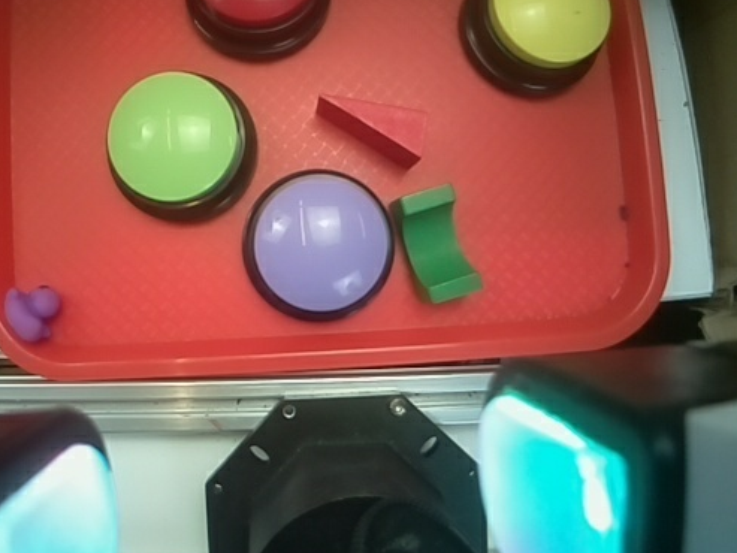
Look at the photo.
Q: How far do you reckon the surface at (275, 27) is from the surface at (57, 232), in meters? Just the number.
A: 0.177
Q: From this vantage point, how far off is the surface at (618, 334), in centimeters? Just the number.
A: 30.8
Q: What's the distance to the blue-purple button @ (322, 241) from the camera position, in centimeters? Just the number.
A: 26.1
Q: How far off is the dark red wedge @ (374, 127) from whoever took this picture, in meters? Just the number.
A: 0.273
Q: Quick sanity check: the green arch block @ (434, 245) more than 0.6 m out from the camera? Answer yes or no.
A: no
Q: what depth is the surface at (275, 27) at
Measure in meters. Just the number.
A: 0.272
